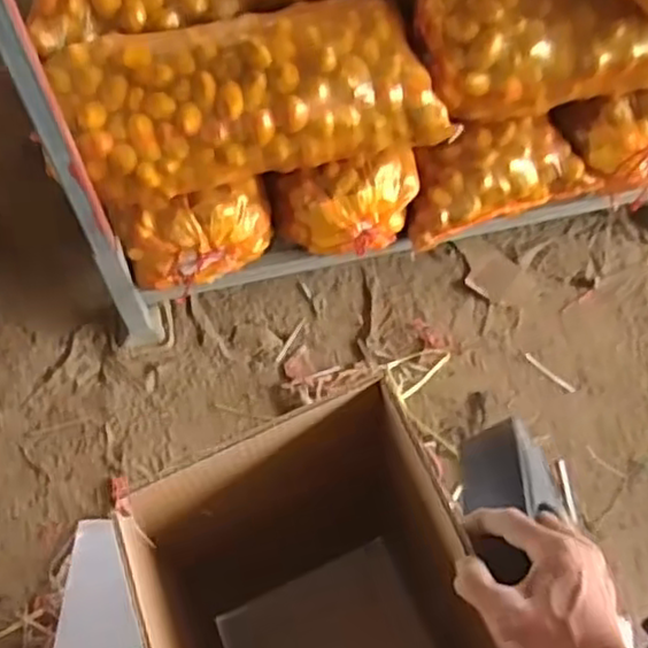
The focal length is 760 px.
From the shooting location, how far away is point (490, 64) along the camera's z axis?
1.327m

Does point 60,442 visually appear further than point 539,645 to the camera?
Yes

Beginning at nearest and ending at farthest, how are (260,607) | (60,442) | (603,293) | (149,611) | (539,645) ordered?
1. (539,645)
2. (149,611)
3. (260,607)
4. (60,442)
5. (603,293)

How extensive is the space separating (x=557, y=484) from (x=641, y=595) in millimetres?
216

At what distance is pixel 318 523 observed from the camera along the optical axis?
0.949 metres

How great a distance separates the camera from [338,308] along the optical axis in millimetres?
1593

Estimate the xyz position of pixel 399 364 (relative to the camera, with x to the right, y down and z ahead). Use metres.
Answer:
(0.147, 0.080, 1.492)

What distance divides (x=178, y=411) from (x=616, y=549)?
32.44 inches

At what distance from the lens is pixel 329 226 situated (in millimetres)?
1403

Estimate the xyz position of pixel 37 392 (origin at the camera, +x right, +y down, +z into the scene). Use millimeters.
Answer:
(-569, 135, 1497)

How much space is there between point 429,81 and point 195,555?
2.870 ft

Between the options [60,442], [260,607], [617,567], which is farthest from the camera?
[60,442]

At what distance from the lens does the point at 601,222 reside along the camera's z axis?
1.743m

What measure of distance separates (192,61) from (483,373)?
795 mm

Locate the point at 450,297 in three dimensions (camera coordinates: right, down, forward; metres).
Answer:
(0.268, -0.057, 1.607)

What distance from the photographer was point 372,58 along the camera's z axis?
4.248ft

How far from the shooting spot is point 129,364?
152.0 centimetres

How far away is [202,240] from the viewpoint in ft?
4.475

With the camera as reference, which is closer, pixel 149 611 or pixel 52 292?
pixel 149 611

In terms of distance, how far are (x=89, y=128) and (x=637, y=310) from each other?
1.125m

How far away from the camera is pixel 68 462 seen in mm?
1426

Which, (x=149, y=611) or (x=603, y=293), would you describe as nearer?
(x=149, y=611)

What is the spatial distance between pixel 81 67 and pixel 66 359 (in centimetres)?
59.7
